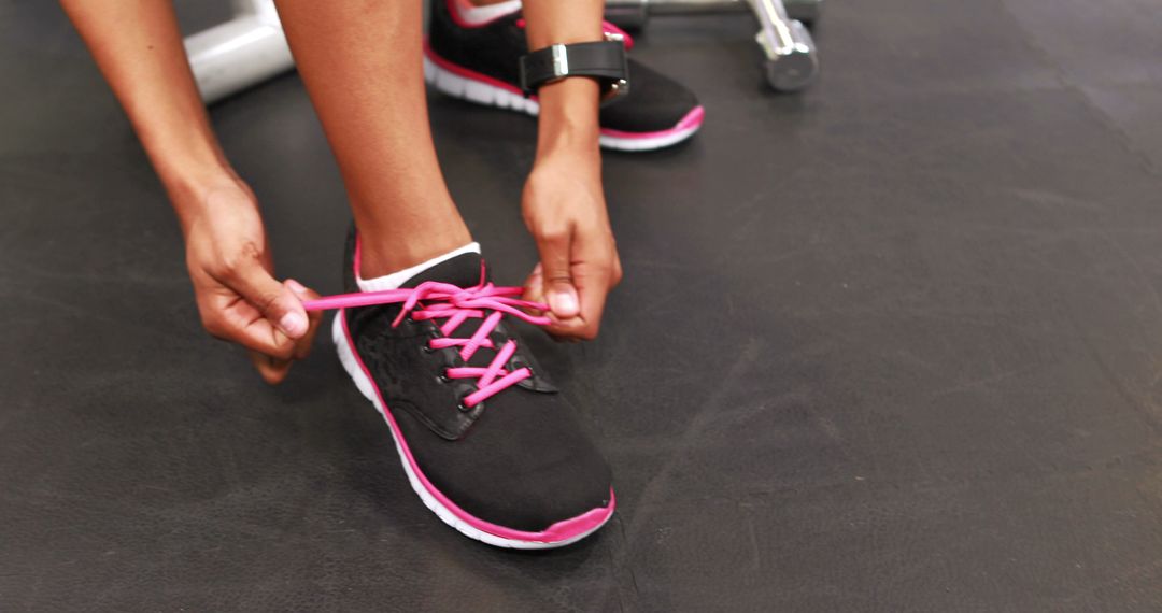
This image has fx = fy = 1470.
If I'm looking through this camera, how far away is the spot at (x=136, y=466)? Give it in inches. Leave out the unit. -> 36.1
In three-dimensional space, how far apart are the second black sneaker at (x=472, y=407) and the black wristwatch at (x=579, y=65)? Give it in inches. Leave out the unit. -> 9.5
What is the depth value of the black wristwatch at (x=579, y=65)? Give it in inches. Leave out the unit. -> 38.0
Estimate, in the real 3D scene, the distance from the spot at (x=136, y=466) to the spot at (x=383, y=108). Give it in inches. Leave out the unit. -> 11.0
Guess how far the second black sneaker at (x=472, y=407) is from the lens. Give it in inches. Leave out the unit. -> 34.9
